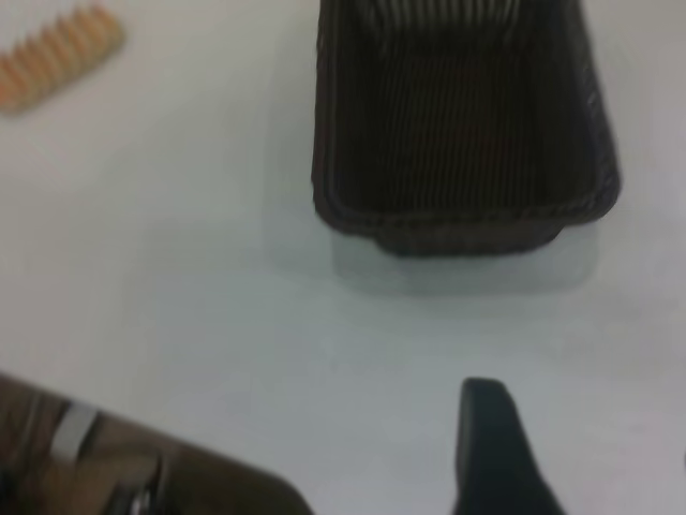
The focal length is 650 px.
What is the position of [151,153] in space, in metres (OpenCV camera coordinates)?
(-0.166, -0.098, 0.586)

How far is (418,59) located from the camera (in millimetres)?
596

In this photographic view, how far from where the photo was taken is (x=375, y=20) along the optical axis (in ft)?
1.88

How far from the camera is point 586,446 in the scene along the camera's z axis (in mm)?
423

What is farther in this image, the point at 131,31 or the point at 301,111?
the point at 131,31

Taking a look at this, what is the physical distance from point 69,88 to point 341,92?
1.032 feet

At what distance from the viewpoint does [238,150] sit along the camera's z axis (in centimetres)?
57.6

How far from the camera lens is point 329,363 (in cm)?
47.1

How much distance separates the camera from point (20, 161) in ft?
1.97

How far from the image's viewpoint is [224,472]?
447 mm

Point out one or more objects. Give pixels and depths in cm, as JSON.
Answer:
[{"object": "bread", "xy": [60, 54], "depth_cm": 64.0}]

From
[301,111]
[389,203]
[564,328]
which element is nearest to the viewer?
[564,328]

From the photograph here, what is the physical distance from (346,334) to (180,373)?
126 millimetres

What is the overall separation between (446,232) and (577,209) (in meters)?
0.08

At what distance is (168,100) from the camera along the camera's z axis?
61.5cm

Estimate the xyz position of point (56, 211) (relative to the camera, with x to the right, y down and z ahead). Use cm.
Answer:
(-24.2, -4.4, 56.8)

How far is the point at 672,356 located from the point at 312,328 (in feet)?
0.81
